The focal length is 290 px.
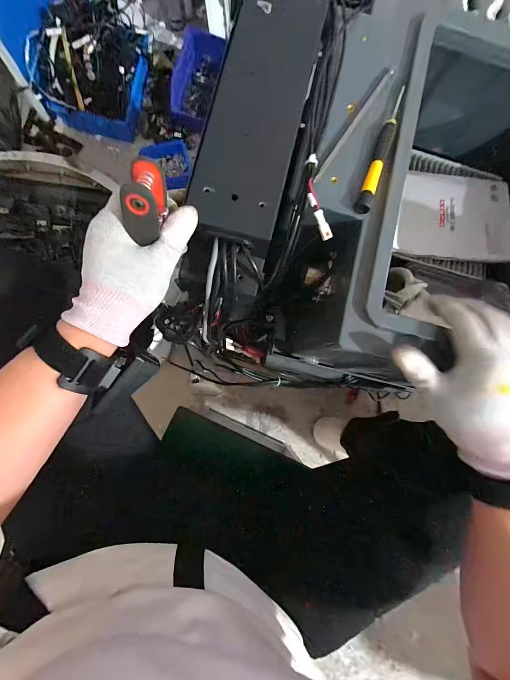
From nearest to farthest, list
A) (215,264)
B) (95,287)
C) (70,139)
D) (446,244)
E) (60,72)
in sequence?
(95,287)
(215,264)
(446,244)
(60,72)
(70,139)

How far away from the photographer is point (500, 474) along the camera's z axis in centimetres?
22.8

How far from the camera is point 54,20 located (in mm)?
676

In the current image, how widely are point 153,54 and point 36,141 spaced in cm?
41.4

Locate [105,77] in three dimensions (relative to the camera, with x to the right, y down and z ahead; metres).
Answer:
(-0.382, -0.670, 0.741)

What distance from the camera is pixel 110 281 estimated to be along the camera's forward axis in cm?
22.1

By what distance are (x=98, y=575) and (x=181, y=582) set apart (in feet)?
0.301

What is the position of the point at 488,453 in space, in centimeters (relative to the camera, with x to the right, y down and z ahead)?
(18.6, 9.0, 23.1)

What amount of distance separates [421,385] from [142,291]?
0.800 ft

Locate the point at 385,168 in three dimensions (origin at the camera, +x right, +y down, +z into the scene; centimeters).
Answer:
(12.3, -16.2, 27.4)

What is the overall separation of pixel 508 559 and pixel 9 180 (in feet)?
3.754

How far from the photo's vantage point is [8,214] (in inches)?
29.62

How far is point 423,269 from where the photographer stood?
45.6cm

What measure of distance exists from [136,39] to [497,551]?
1212 mm

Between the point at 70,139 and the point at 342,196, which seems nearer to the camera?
the point at 342,196

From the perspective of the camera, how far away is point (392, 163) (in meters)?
0.274

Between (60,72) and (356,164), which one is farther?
(60,72)

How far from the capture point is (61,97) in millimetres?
739

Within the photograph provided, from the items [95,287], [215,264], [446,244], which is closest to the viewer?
[95,287]

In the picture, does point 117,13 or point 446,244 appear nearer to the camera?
point 446,244

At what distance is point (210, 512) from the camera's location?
0.450 metres

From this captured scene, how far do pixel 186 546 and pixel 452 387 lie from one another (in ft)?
1.000

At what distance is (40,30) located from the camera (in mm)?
675
